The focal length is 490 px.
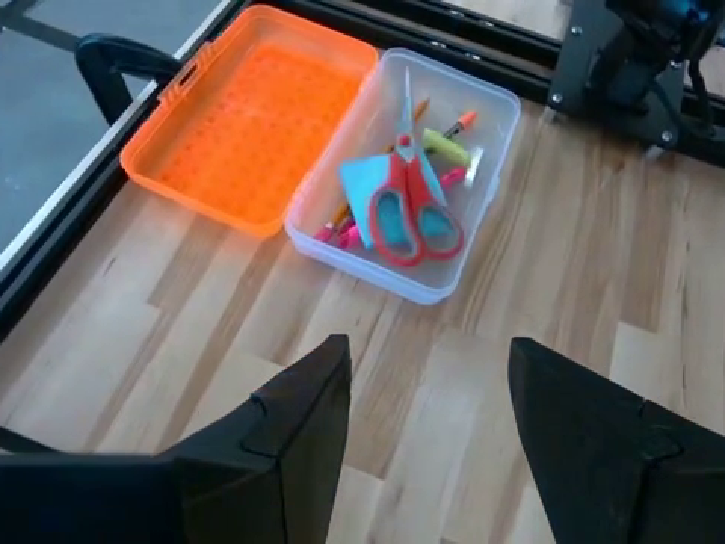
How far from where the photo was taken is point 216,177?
1.345 feet

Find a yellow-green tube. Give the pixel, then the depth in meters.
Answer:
(447,147), 0.427 meters

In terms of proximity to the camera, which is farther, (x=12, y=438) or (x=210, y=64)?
(x=210, y=64)

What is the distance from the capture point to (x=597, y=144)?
456 mm

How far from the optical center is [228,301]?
1.212ft

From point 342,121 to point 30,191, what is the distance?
1315 millimetres

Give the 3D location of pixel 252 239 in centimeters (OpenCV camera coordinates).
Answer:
(-8.6, -2.6, 39.4)

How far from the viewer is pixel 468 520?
0.31 meters

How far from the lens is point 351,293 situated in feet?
1.24

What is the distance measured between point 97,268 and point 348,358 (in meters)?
0.34

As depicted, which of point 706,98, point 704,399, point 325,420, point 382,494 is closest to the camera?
point 325,420

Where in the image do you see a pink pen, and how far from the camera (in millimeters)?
(346,231), 390 millimeters

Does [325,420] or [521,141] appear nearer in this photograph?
[325,420]

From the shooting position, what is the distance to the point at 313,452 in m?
0.07

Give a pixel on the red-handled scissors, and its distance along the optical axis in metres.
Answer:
(407, 212), 0.373 metres

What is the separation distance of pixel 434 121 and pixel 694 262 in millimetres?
262

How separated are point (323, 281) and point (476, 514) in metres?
0.20

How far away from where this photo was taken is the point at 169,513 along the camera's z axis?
3.5cm

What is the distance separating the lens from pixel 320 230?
15.61 inches

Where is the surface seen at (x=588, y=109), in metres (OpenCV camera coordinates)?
(0.212, -0.153, 0.446)
